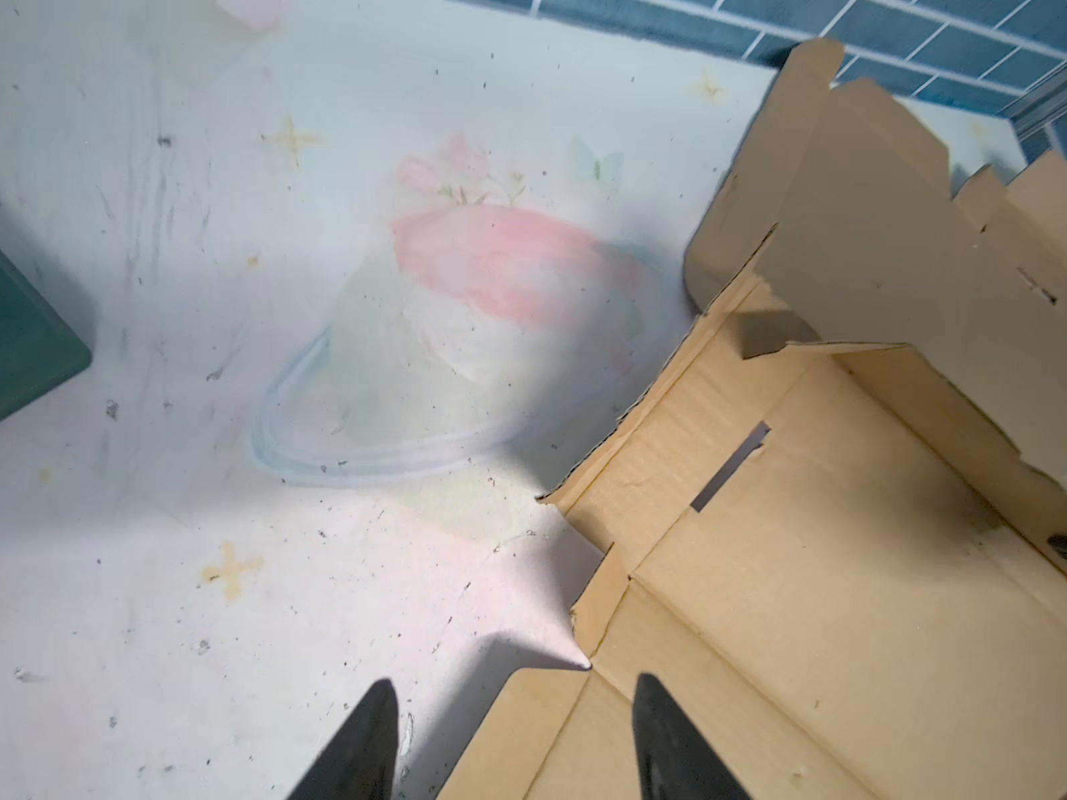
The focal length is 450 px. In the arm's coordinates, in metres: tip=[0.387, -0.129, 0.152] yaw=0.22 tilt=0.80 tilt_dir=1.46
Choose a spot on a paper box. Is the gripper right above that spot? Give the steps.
Paper box: pixel (824, 589)
Spot straight below the gripper: (418, 629)
Error right in the picture ≈ 0.218 m
Error up in the picture ≈ 0.015 m
Picture right, in the arm's axes = (cos(yaw), sin(yaw)) = (cos(0.22), sin(0.22)) = (0.976, 0.218)
Picture up, in the arm's axes = (-sin(yaw), cos(yaw)) = (-0.218, 0.976)
Move = error right · picture right + error up · picture up = 0.218 · (0.976, 0.218) + 0.015 · (-0.218, 0.976) = (0.209, 0.062) m
Target = tip + move = (0.387, -0.129) + (0.209, 0.062) = (0.596, -0.067) m
Distance to move = √(0.209² + 0.062²) = 0.218 m
Lined up (within 0.02 m)? 0.218 ≥ 0.02, so no
